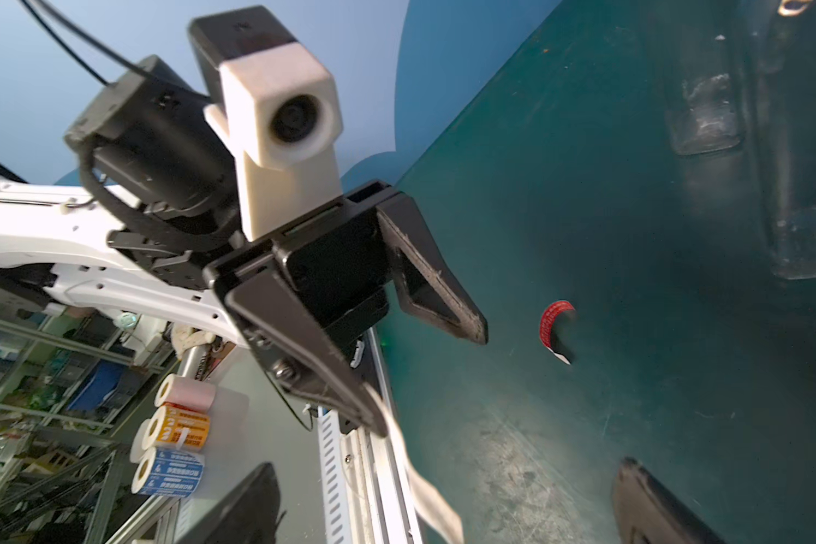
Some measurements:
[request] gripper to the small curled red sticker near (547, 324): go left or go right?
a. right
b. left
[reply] a
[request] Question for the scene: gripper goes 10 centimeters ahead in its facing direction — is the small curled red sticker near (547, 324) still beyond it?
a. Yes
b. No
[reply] a
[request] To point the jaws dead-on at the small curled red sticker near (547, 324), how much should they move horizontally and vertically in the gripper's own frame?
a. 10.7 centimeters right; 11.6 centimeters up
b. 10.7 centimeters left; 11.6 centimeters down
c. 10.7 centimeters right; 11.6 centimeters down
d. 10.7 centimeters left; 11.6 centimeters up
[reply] c
